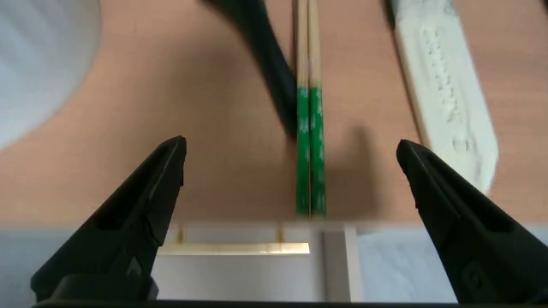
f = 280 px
the surface at (387, 281)–the surface at (36, 224) distance: 36.1 inches
estimated depth of the surface at (36, 224): 5.7 inches
the surface at (387, 281) z distance from camera: 33.2 inches
the surface at (431, 292) depth estimate: 33.0 inches
